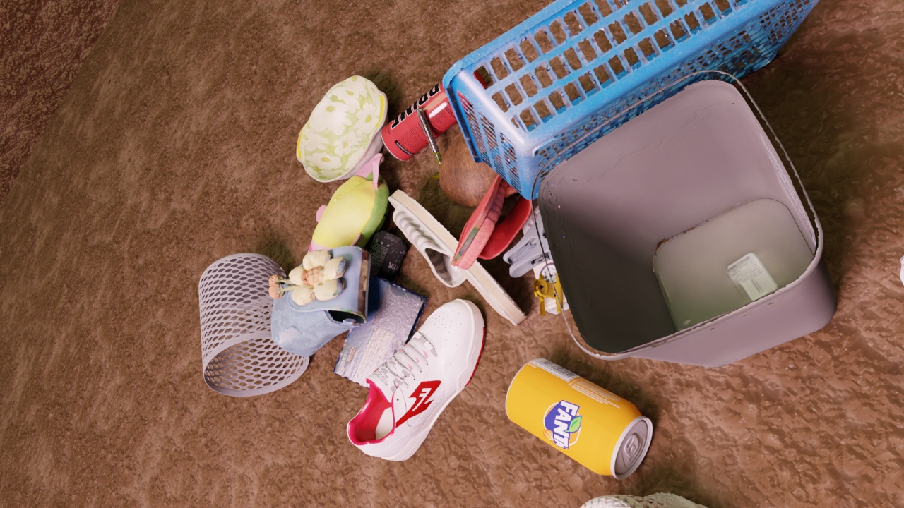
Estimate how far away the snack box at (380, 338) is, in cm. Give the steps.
Opposite edges: (401, 287), (358, 384)
Real size across the view ~ 15.0 cm
Apparent size = sqrt((401 - 358)**2 + (384 - 287)**2) = 106 px
Focal length ~ 650 px
Depth = focal length * real size / apparent size = 650 * 15.0 / 106 = 92.0 cm
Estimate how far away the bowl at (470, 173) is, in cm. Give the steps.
Opposite edges: (448, 135), (490, 186)
Real size across the view ~ 9.2 cm
Apparent size = sqrt((490 - 448)**2 + (186 - 135)**2) = 66 px
Depth = focal length * real size / apparent size = 650 * 9.2 / 66 = 90.6 cm
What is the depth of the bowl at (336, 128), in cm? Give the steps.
Opposite edges: (383, 92), (307, 173)
Real size across the view ~ 18.9 cm
Apparent size = sqrt((383 - 307)**2 + (173 - 92)**2) = 111 px
Depth = focal length * real size / apparent size = 650 * 18.9 / 111 = 110.7 cm
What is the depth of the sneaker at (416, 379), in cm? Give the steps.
Opposite edges: (476, 305), (364, 453)
Real size across the view ~ 23.8 cm
Apparent size = sqrt((476 - 364)**2 + (453 - 305)**2) = 186 px
Depth = focal length * real size / apparent size = 650 * 23.8 / 186 = 83.2 cm
